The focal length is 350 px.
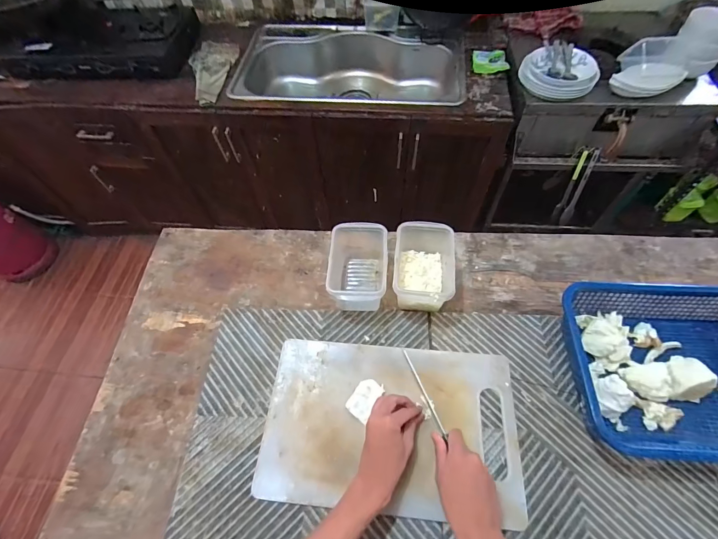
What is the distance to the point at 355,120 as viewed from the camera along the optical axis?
1202 mm

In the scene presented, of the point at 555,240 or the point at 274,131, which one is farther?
the point at 274,131

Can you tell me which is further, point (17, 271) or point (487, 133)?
point (17, 271)

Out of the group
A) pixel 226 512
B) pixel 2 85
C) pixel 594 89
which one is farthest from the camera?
pixel 2 85

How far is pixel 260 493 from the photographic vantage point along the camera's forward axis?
0.515 m

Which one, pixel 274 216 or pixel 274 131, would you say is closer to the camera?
pixel 274 131

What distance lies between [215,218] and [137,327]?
4.051 ft

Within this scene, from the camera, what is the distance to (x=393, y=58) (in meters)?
1.471

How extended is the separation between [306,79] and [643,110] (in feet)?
4.101

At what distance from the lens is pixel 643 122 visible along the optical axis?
3.701ft

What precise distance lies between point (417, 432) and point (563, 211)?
1.084 m

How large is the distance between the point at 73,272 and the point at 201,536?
6.117ft

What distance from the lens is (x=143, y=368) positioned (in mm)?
644

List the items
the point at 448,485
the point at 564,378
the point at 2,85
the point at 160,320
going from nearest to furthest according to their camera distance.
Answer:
1. the point at 448,485
2. the point at 564,378
3. the point at 160,320
4. the point at 2,85

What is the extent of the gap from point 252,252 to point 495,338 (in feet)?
1.717

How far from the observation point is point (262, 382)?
0.610 metres

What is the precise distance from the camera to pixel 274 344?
0.646 meters

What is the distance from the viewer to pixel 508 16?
1.334 m

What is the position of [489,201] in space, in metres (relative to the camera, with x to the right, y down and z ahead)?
(0.538, -0.279, 1.447)

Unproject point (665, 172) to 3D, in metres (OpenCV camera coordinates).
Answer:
(1.041, -0.329, 1.188)

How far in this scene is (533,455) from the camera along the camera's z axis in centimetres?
52.7

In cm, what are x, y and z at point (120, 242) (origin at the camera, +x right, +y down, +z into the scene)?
(-129.3, -14.6, 189.3)

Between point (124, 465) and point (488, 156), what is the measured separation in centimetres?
130.3
